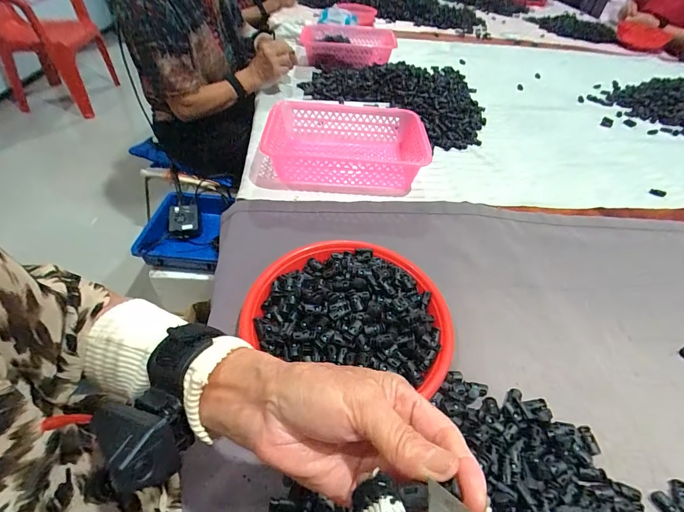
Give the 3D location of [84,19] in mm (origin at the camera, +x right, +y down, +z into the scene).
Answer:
(-1315, -1212, 1758)

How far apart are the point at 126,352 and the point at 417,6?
181.6 centimetres

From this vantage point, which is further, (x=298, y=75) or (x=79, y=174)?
(x=79, y=174)

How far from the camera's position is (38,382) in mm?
243

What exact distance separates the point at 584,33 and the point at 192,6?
1.837 metres

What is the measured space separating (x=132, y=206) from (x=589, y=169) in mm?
1614

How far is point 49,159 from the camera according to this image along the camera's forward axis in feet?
5.211

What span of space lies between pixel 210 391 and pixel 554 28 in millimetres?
2143

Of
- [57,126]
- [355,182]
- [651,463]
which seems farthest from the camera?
[57,126]

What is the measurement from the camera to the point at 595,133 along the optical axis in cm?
90.5

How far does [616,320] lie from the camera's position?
0.497 meters

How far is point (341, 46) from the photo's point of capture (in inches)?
41.66

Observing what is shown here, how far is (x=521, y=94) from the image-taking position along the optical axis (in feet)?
3.475

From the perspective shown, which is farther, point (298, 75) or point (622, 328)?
point (298, 75)

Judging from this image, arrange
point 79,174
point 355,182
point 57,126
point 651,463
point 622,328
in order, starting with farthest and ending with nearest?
point 57,126, point 79,174, point 355,182, point 622,328, point 651,463

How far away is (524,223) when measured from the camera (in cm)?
62.8

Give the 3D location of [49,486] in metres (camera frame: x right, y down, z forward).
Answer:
(-0.204, 0.161, 0.253)

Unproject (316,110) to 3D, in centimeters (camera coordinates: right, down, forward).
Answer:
(-5.5, -31.5, 73.9)

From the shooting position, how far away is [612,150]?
33.14 inches

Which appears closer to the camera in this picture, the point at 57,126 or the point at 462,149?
the point at 462,149

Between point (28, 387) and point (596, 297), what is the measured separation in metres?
0.663

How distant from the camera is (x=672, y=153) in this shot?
83.4 centimetres

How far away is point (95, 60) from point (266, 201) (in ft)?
6.644
